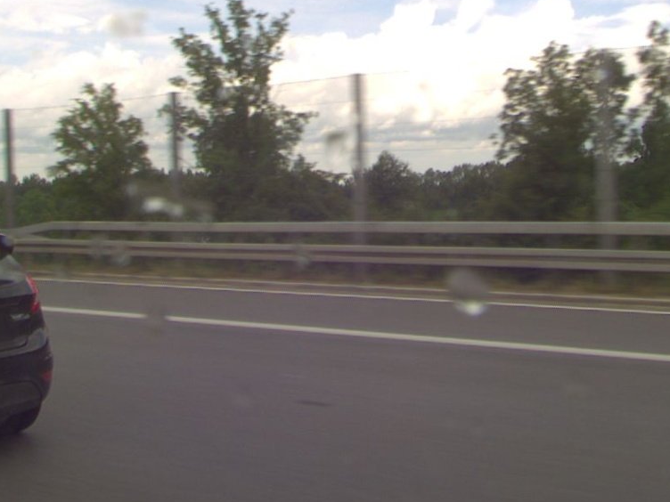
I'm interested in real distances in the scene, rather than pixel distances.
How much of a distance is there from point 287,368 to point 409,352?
4.43 feet

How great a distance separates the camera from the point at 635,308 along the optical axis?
42.2 feet

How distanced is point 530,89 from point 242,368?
41.2 metres

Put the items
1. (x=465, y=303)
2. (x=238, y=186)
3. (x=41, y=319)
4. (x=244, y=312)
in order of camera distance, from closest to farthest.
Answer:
(x=41, y=319) → (x=244, y=312) → (x=465, y=303) → (x=238, y=186)

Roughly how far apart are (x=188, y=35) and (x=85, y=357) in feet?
130

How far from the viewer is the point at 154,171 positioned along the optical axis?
43135 millimetres

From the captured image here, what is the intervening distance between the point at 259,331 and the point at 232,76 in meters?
34.7

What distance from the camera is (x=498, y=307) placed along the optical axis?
1296 centimetres

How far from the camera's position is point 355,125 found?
57.8ft

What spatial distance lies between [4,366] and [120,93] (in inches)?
1650

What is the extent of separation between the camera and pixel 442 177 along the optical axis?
16.8 meters

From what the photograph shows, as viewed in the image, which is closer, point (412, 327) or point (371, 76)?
point (412, 327)

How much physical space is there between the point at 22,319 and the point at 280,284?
1247cm

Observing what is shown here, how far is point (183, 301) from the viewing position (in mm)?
14096

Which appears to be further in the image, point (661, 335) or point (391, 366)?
point (661, 335)

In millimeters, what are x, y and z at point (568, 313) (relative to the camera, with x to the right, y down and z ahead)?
(3213, 822, 12089)

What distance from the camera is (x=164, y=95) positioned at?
67.0ft

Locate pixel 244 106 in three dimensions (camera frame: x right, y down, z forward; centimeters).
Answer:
(-421, -646, 4036)

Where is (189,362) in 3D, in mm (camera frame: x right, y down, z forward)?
(-1408, 1031, 8507)

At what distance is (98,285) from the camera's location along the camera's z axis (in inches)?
672

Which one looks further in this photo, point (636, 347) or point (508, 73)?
point (508, 73)

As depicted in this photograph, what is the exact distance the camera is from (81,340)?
4268mm

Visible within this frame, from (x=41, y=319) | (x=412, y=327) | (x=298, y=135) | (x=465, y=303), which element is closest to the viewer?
(x=41, y=319)
